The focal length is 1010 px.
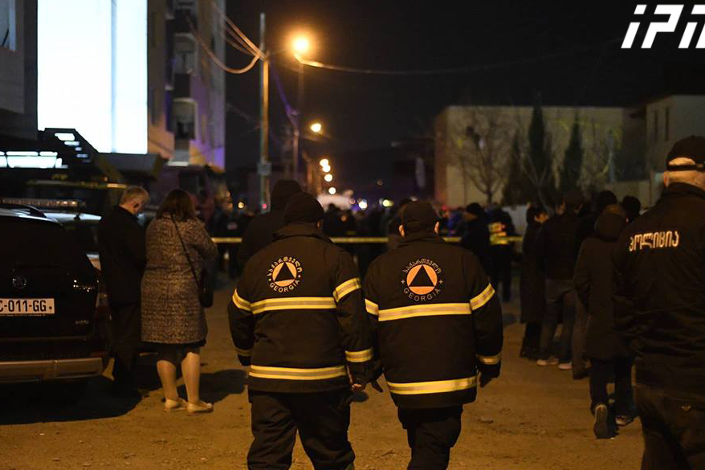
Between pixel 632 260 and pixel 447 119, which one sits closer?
pixel 632 260

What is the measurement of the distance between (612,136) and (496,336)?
2070 inches

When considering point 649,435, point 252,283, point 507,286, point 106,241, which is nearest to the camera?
point 649,435

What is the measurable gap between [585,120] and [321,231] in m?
65.4

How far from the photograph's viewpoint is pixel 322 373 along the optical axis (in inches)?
211

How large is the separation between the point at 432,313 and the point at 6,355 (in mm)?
4107

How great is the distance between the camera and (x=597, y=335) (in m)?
8.09

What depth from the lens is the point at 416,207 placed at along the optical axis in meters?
5.45

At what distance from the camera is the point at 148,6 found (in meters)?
34.3

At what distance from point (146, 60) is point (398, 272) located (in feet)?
99.1

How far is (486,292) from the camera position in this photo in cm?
525

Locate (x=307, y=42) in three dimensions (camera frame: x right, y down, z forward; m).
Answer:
(-1.34, -5.78, 30.56)

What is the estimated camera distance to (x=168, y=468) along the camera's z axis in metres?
6.88

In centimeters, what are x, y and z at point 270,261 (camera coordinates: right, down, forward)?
(-44, 14, 544)

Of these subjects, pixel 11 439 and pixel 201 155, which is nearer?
pixel 11 439

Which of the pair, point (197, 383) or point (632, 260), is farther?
point (197, 383)

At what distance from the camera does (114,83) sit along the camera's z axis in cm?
2984

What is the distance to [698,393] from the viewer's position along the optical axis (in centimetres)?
416

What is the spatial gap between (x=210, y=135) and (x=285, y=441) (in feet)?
159

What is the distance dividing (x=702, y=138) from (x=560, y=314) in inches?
300

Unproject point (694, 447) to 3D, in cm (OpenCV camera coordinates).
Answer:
(142, 88, 419)

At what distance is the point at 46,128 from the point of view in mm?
17891

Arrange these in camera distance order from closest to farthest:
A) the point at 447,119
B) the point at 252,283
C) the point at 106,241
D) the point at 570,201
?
the point at 252,283 → the point at 106,241 → the point at 570,201 → the point at 447,119
